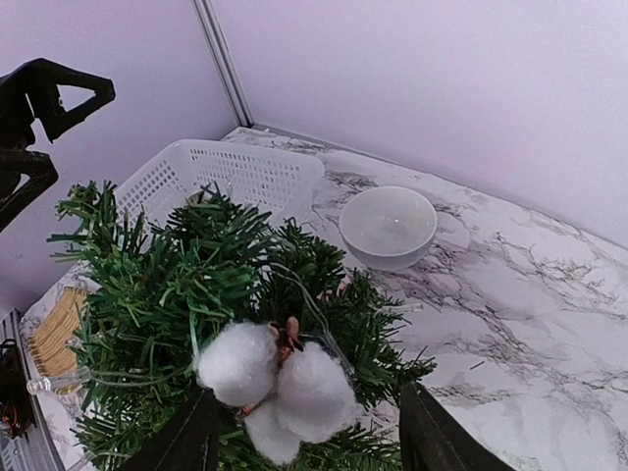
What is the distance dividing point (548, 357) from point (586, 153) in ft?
0.839

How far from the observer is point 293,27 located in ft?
1.727

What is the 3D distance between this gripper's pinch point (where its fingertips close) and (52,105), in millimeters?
266

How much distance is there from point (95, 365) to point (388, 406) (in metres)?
0.289

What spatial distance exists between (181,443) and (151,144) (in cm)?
74.0

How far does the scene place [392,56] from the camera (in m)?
0.442

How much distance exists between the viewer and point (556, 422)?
237mm

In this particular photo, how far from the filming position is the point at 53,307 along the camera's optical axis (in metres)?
0.522

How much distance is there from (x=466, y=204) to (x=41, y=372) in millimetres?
704

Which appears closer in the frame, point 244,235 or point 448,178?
point 244,235

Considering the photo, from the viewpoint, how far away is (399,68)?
0.449m

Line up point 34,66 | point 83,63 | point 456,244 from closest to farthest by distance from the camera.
point 34,66
point 456,244
point 83,63

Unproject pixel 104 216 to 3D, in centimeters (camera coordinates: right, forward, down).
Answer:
(-8.4, 12.4, -0.7)

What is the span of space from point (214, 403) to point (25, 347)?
0.653m

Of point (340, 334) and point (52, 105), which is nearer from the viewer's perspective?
point (340, 334)

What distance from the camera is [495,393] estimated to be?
0.924 feet

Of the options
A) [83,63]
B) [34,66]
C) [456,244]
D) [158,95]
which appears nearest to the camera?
[34,66]

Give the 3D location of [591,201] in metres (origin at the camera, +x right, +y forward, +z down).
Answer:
(0.393, 0.349, -0.043)

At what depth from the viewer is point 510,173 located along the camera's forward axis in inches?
16.85

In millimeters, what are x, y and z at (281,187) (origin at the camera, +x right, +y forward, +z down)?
(-36, 503, -67)

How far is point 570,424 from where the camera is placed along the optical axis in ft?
0.753

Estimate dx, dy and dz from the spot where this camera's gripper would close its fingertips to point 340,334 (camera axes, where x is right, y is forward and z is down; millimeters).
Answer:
(15, 63, -3)

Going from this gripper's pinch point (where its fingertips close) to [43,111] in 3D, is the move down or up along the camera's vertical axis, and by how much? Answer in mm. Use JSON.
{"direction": "up", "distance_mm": 146}

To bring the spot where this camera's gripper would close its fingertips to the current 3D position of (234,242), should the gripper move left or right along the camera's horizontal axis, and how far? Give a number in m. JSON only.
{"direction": "left", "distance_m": 0.030}

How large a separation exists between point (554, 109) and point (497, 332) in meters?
0.279

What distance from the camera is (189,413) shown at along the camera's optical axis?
75 millimetres

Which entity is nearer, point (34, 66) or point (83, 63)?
point (34, 66)
